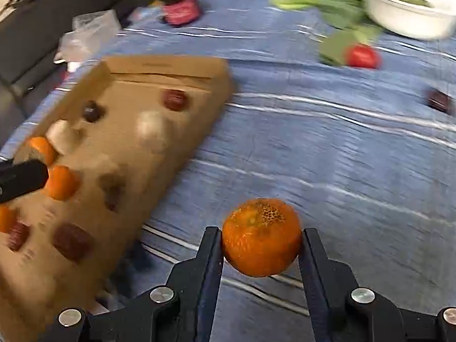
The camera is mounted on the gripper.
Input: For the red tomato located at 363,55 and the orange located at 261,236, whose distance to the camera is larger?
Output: red tomato
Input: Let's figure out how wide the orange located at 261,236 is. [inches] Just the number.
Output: 1.2
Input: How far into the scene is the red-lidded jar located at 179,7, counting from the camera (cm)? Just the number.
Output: 43.2
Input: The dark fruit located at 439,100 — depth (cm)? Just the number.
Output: 23.1
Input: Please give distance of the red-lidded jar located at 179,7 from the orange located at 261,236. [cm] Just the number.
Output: 43.3
